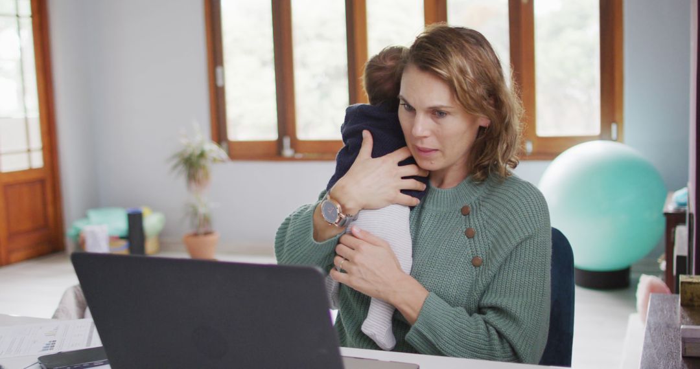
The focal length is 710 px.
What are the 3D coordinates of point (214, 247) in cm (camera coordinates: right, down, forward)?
(-107, 50, 561)

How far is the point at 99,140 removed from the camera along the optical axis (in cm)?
638

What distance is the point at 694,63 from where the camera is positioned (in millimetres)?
2725

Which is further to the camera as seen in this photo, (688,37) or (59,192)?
(59,192)

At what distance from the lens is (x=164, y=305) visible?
0.91 m

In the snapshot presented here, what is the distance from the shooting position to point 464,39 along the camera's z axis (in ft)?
4.87

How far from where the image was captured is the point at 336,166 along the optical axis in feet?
5.96

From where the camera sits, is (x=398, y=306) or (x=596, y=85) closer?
(x=398, y=306)

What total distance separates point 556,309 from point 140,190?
17.3ft

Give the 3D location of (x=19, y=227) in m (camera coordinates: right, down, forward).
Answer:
(-2.67, 0.35, 5.73)

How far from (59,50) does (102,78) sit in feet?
1.49

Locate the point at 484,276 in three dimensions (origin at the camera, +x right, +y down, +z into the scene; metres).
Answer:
(0.29, 0.20, 1.52)

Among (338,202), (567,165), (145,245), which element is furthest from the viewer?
(145,245)

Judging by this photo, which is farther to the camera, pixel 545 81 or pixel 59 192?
pixel 59 192

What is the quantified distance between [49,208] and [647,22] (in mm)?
4876

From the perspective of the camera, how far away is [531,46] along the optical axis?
4883 millimetres

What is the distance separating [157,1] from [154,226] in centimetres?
190

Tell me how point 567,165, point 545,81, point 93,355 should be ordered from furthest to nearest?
1. point 545,81
2. point 567,165
3. point 93,355

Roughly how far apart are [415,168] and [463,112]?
0.68ft

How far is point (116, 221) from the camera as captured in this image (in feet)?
18.9

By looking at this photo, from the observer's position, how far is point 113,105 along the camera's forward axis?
6.28 meters

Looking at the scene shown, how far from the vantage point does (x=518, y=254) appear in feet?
4.85

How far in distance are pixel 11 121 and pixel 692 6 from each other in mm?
4911
